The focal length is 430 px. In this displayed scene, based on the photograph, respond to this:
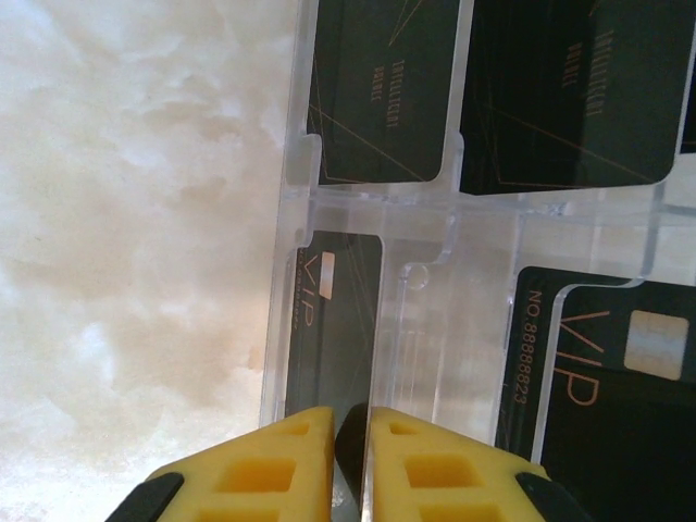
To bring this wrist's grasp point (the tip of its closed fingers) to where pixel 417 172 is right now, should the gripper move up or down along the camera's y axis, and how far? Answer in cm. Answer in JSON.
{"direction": "up", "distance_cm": 5.5}

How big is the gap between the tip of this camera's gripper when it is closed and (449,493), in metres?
0.037

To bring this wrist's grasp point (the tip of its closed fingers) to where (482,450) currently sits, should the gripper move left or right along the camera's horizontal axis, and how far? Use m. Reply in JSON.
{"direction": "right", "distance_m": 0.021}

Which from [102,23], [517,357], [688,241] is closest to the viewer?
[688,241]

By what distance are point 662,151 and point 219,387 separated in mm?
121

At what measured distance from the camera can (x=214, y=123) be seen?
0.122 metres

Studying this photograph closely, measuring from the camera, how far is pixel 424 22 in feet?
0.289

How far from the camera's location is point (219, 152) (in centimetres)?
12.3

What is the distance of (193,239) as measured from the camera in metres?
0.124

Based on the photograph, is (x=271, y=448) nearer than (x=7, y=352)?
Yes

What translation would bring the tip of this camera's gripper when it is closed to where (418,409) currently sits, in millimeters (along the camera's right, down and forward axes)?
(22, 11, 44)

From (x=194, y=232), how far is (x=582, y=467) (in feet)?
0.363

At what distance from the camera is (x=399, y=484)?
6.1cm

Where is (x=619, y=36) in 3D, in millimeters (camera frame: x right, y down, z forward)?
(46, -39, 72)

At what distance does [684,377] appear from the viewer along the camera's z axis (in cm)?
7.2

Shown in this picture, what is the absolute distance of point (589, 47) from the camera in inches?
2.98

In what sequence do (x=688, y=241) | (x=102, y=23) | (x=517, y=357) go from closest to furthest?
(x=688, y=241), (x=517, y=357), (x=102, y=23)

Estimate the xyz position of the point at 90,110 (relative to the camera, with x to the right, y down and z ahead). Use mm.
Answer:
(-70, -42, 115)

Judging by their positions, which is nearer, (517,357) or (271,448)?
(271,448)

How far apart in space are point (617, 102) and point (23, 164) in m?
0.139

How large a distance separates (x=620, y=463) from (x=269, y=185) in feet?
0.351

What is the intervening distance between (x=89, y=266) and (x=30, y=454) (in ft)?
0.183

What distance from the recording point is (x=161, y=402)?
0.126m

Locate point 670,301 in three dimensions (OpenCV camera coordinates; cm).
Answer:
(5.6, 0.6, 7.4)

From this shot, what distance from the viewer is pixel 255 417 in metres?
0.132

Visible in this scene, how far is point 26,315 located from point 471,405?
0.135 m
